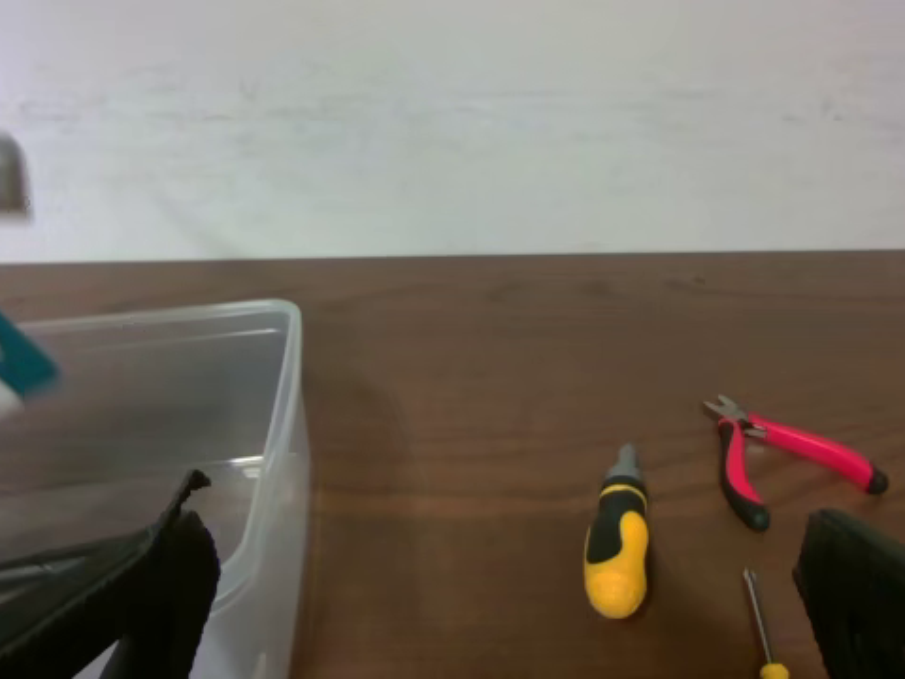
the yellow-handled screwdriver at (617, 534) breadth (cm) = 2.6
